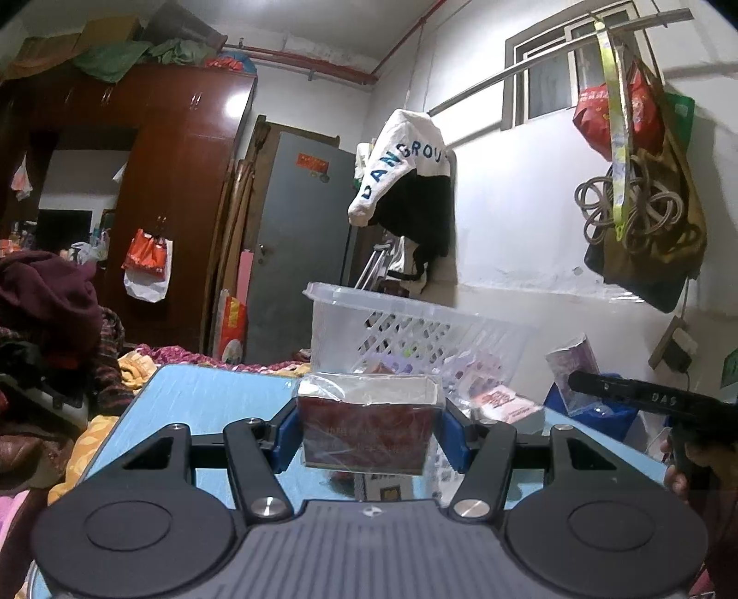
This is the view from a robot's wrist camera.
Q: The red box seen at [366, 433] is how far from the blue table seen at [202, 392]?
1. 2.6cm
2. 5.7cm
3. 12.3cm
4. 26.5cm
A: 4. 26.5cm
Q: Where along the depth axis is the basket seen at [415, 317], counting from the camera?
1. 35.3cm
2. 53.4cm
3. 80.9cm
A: 1. 35.3cm
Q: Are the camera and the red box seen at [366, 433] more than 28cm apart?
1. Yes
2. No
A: 2. No
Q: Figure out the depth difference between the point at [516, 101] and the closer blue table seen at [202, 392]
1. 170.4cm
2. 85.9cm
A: 2. 85.9cm
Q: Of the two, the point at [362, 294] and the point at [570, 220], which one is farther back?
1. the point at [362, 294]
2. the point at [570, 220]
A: 2. the point at [570, 220]
